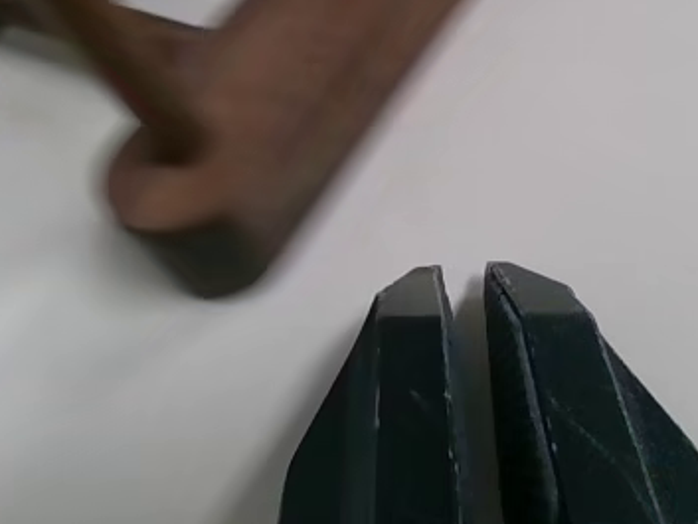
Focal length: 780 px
Find the depth of the spot at (281, 111).
A) 4.3 inches B) 2.0 inches
A

Find the depth of the spot at (297, 285).
A) 2.6 inches B) 4.7 inches
B

Find the depth of the spot at (297, 240).
A) 17.5 inches B) 9.2 inches C) 4.8 inches
C

Find the depth of the spot at (293, 418).
A) 8.1 inches B) 4.2 inches
B

